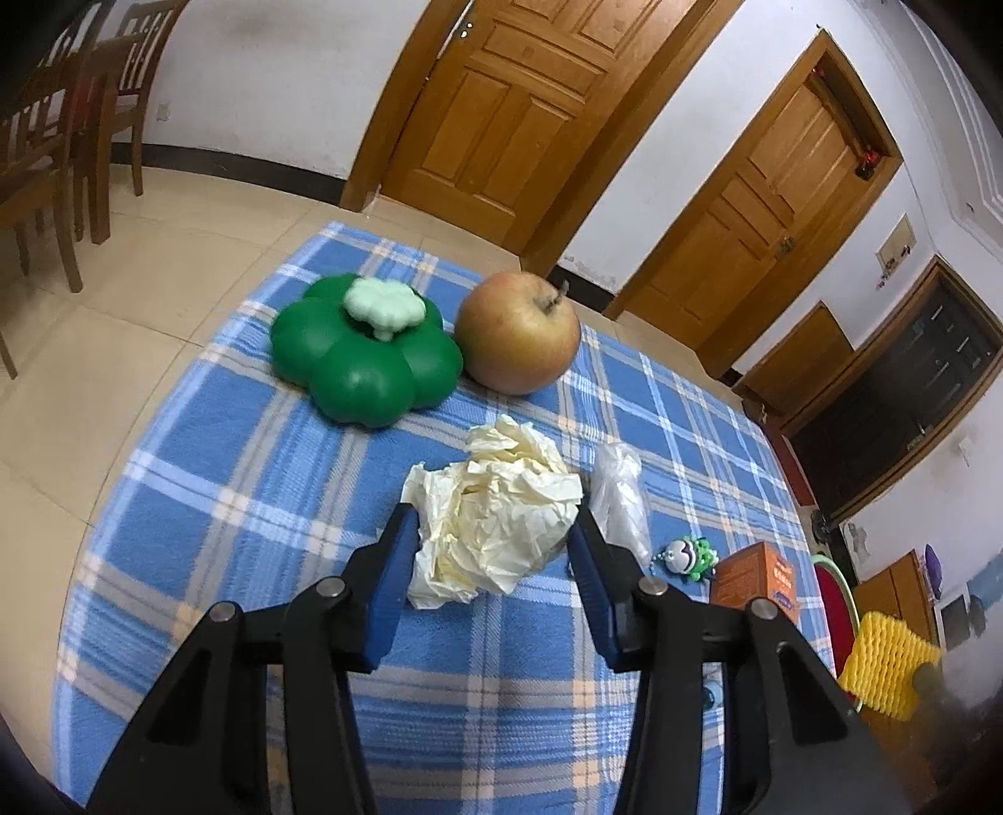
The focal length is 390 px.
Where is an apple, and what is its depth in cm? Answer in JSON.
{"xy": [517, 335], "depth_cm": 18.6}
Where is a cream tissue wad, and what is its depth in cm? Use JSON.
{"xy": [496, 513], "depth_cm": 11.1}
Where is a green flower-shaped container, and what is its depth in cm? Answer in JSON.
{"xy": [360, 380], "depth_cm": 15.1}
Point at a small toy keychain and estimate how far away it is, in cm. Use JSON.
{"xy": [687, 555], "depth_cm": 18.8}
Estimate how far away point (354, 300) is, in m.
0.16
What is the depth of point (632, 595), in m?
0.07
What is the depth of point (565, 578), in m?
0.16
